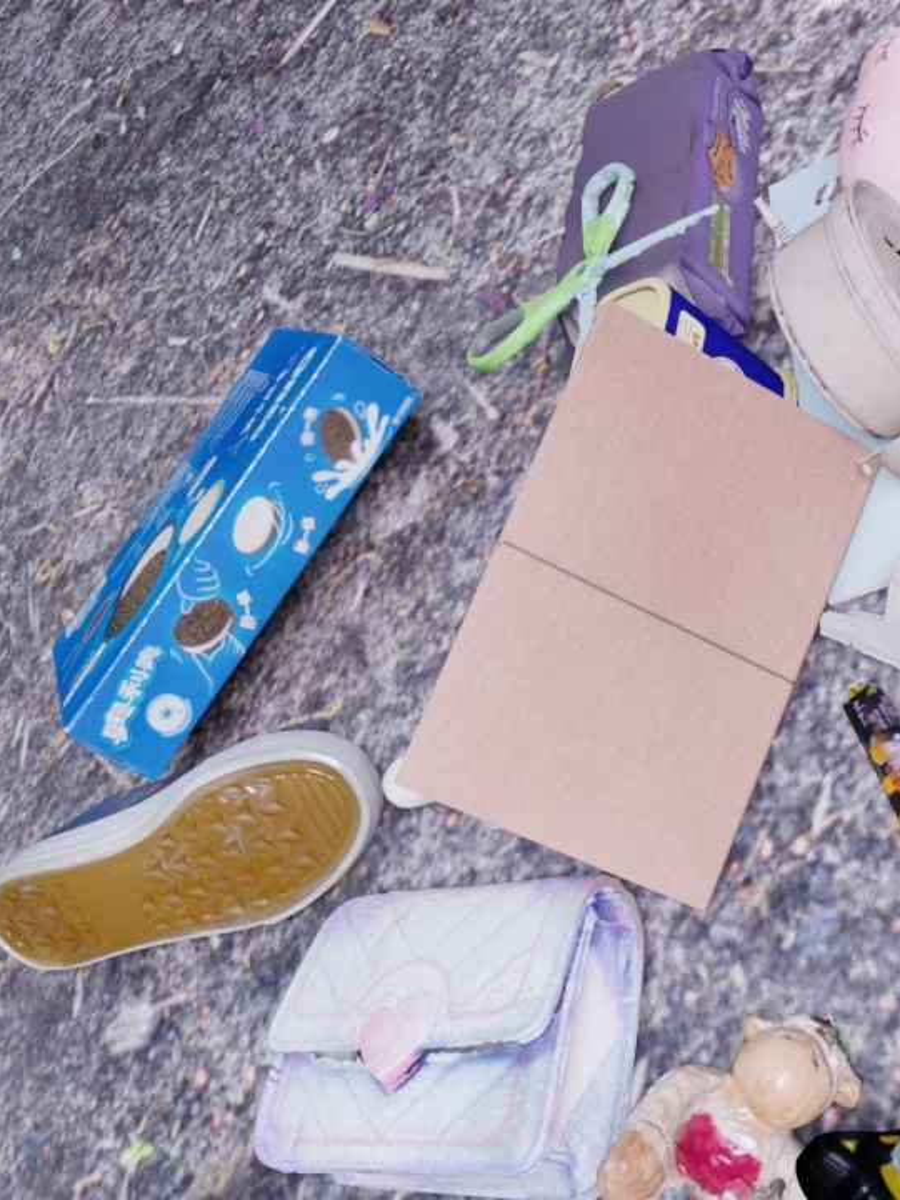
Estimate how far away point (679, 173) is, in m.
0.756
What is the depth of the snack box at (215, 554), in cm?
82.7
